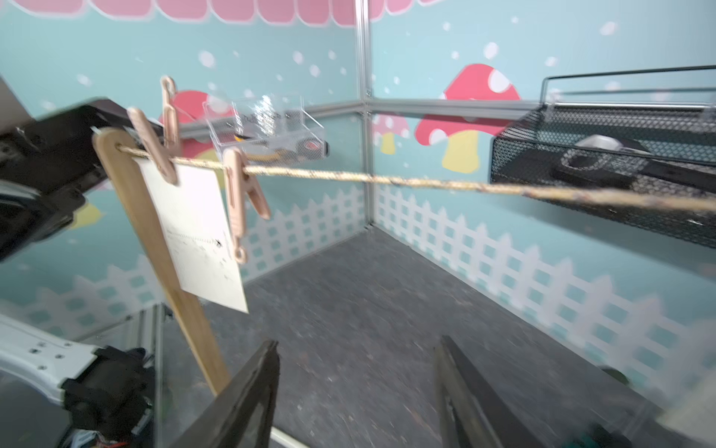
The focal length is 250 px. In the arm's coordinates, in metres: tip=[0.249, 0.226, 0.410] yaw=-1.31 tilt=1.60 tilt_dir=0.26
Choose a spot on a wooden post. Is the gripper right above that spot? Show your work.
Wooden post: pixel (120, 167)
Spot straight below the gripper: below the image
Offset right in the image: about -0.221 m
Offset up in the image: about 0.166 m
Image right, in the arm's axes = (cos(yaw), sin(yaw)) = (cos(-1.31), sin(-1.31)) = (0.258, -0.966)
Image up, in the arm's axes = (-sin(yaw), cos(yaw)) = (0.966, 0.258)
Move = offset right * image right + offset up * image up = -0.221 * (0.258, -0.966) + 0.166 * (0.966, 0.258) = (0.103, 0.256) m
Target = tip + move = (0.249, 0.226) + (0.103, 0.256) = (0.352, 0.482) m
Length of the move = sqrt(0.103^2 + 0.256^2) = 0.276 m
Lined up (within 0.02 m)? 0.276 >= 0.02, so no
